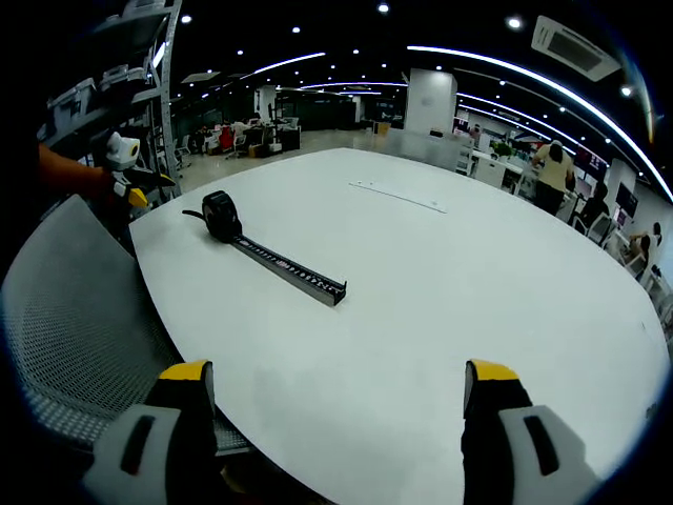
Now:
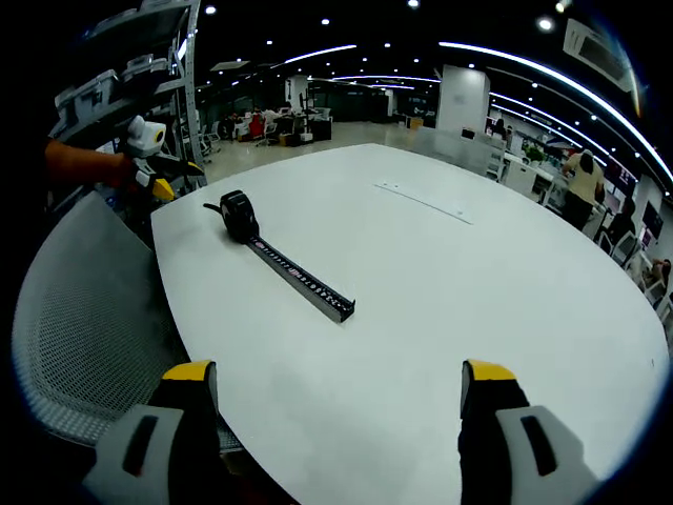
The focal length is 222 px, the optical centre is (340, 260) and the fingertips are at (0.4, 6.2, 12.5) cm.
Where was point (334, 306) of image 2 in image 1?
[326, 290]
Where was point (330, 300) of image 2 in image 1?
[321, 285]
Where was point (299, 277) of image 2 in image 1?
[287, 267]
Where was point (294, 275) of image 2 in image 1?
[282, 266]
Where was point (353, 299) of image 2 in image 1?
[344, 281]
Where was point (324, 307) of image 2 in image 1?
[315, 293]
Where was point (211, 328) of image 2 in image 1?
[202, 325]
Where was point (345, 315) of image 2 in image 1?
[338, 297]
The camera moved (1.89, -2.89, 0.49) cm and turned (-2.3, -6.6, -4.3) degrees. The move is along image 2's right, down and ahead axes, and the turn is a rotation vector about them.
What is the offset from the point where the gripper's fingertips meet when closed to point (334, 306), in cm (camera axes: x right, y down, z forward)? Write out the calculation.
In image 1: (326, 290)
Lens distortion: small
With the camera's turn undone = (326, 290) rotated by (2.3, 6.6, 4.3) degrees = (350, 281)
Parallax in y = 281 - 306 = -25 px
Pixels from centre = 281 - 260 = 21 px
Depth = (focal length * move down - pixels from centre * move ahead) / parallax = (222 * (-2.89) - 21 * 0.49) / (-25) = (-641.58 - 10.29) / (-25) = -651.87 / (-25) = 26.1 cm
Right of the camera = (x - centre x) * depth / focal length = (334 - 340) * 26.1 / 222 = -0.7 cm
Down from the camera = (y - centre y) * depth / focal length = (306 - 260) * 26.1 / 222 = 5.4 cm
From the fingertips = (right, down, depth) - fingertips = (-0.7, 5.4, 26.1) - (0.4, 6.2, 12.5) = (-1.1, -0.8, 13.6) cm
Between the fingers? no
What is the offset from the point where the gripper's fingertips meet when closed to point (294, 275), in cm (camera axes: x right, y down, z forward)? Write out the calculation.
In image 1: (282, 266)
Lens distortion: small
With the camera's turn undone = (282, 266) rotated by (2.3, 6.6, 4.3) degrees = (309, 254)
Parallax in y = 254 - 275 = -21 px
Pixels from centre = 254 - 260 = -6 px
Depth = (focal length * move down - pixels from centre * move ahead) / parallax = (222 * (-2.89) - (-6) * 0.49) / (-21) = (-641.58 - (-2.94)) / (-21) = -638.64 / (-21) = 30.4 cm
Right of the camera = (x - centre x) * depth / focal length = (294 - 340) * 30.4 / 222 = -6.3 cm
Down from the camera = (y - centre y) * depth / focal length = (275 - 260) * 30.4 / 222 = 2.1 cm
From the fingertips = (right, down, depth) - fingertips = (-6.3, 2.1, 30.4) - (0.4, 6.2, 12.5) = (-6.7, -4.1, 17.9) cm
Between the fingers? no
